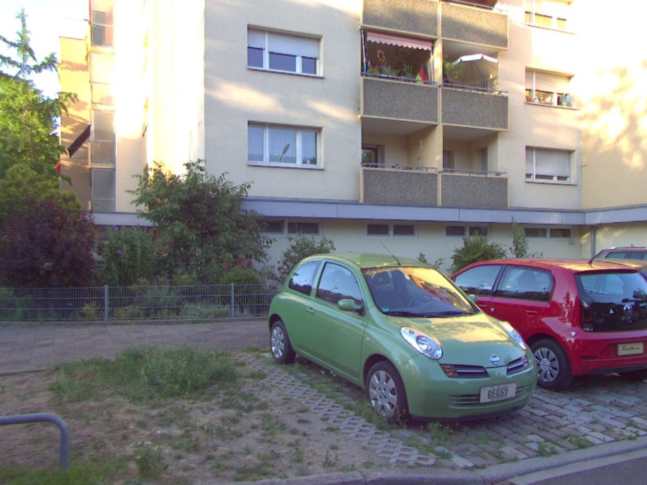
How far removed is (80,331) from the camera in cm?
891

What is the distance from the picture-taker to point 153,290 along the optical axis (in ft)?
35.8

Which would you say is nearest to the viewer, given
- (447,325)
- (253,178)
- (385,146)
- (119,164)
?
(447,325)

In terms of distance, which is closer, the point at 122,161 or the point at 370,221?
the point at 370,221

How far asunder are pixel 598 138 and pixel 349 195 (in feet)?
33.3

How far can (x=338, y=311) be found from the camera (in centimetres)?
591

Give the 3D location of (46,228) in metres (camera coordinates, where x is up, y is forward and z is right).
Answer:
(0.26, 10.10, -5.53)

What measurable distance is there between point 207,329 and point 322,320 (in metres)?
3.80

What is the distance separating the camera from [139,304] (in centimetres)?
1074

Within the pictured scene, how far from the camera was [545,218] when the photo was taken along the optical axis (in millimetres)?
19095

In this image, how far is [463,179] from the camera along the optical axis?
59.3ft

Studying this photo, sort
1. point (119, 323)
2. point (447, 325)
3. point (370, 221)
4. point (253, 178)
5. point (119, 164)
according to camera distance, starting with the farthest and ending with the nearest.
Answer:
point (119, 164) > point (370, 221) > point (253, 178) > point (119, 323) > point (447, 325)

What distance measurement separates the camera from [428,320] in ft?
17.1

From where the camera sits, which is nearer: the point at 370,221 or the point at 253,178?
the point at 253,178

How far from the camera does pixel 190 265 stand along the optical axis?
12.7 meters

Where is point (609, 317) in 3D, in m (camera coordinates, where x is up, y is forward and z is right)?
(-0.82, 6.26, 3.22)

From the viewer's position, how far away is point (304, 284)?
708 centimetres

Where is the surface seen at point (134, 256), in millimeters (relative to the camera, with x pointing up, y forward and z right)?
(-291, 11536, -4273)

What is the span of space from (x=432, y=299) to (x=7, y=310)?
8870 mm

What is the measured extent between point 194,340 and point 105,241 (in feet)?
16.0

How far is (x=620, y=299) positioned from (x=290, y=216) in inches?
422

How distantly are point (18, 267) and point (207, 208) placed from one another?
4503 millimetres

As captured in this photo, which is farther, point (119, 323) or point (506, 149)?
point (506, 149)
